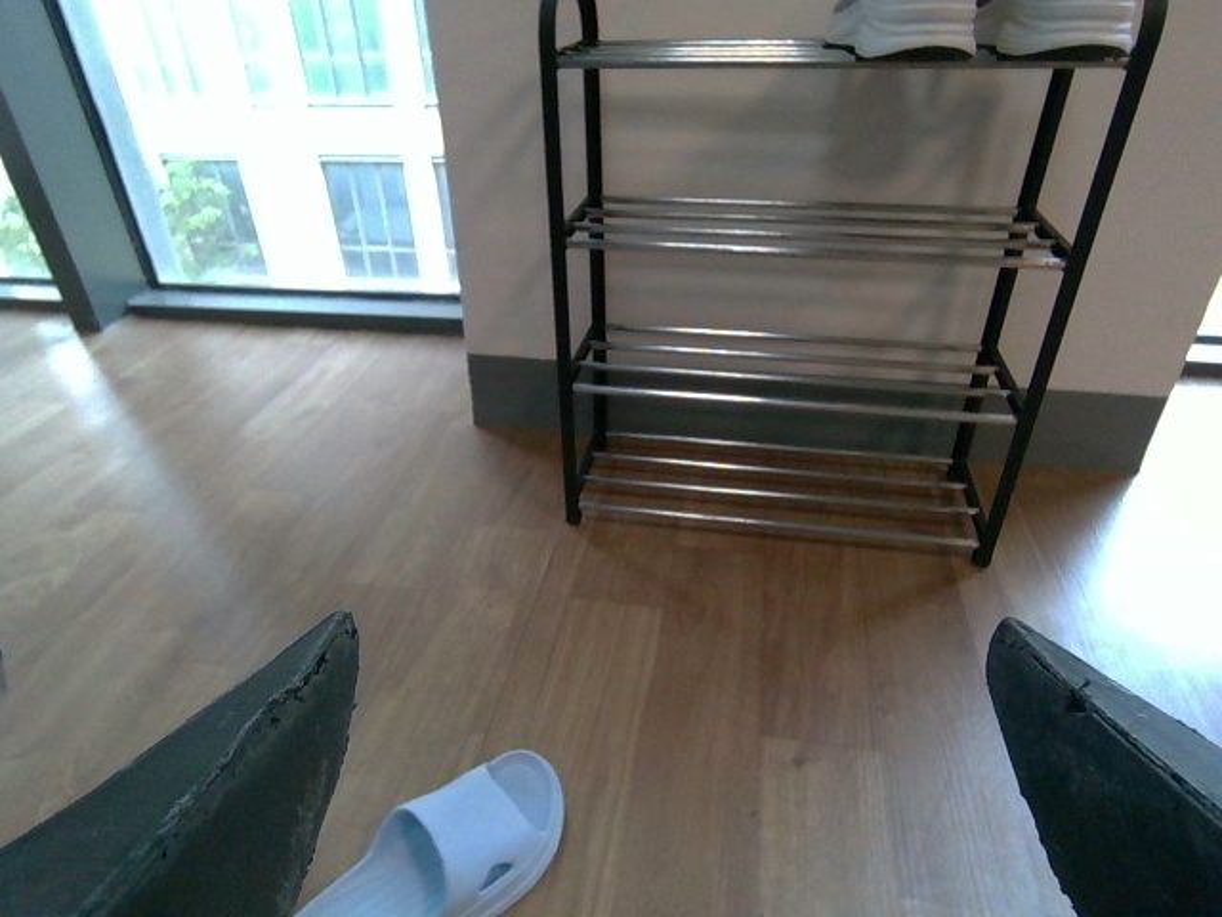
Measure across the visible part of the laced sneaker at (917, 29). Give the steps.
Real span ≈ 12.0 cm
Opposite edges: (829, 29), (972, 29)
Apparent span = 972 - 829 = 143 px
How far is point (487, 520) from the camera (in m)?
0.971
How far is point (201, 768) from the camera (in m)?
0.068
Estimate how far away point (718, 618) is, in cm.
81.6
